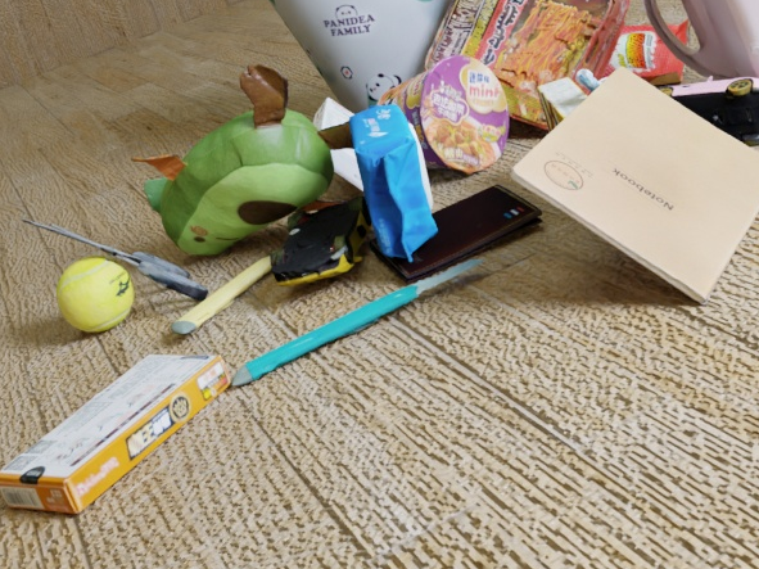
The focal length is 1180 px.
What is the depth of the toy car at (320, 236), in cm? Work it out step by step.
Edge pixels: (275, 257), (369, 234)
True span across the line of sight: about 8.1 cm
Span in the image = sqrt((369 - 275)^2 + (257 - 234)^2) = 97 px
Distance from the camera = focal length * true span / span in the image = 1180 * 8.1 / 97 = 98.5 cm
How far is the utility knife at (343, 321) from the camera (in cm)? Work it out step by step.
Edge pixels: (230, 382), (482, 259)
True span across the line of sight: about 20.2 cm
Span in the image = sqrt((482 - 230)^2 + (382 - 259)^2) = 280 px
Distance from the camera = focal length * true span / span in the image = 1180 * 20.2 / 280 = 85.1 cm
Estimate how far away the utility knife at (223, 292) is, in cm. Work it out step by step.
Edge pixels: (173, 333), (272, 259)
True span across the line of sight: about 10.4 cm
Span in the image = sqrt((272 - 173)^2 + (333 - 259)^2) = 124 px
Distance from the camera = focal length * true span / span in the image = 1180 * 10.4 / 124 = 99.0 cm
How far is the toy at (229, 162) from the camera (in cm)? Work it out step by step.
Edge pixels: (188, 253), (345, 125)
True span across the line of sight: about 18.3 cm
Span in the image = sqrt((345 - 188)^2 + (253 - 125)^2) = 203 px
Distance from the camera = focal length * true span / span in the image = 1180 * 18.3 / 203 = 106.4 cm
